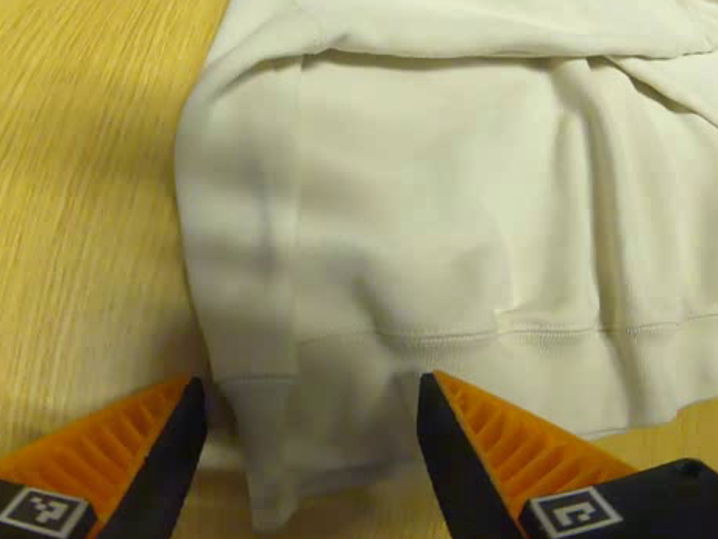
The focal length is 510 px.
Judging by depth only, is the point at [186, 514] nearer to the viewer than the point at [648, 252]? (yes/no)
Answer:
Yes.
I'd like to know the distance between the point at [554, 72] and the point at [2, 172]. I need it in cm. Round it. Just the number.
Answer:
25
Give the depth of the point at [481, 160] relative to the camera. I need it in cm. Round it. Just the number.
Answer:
19
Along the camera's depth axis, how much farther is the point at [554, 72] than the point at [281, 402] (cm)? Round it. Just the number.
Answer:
7
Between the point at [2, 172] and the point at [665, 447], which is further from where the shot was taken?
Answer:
point at [665, 447]
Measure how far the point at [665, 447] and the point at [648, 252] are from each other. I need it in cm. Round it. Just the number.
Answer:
11
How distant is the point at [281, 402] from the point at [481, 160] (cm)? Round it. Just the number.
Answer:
12
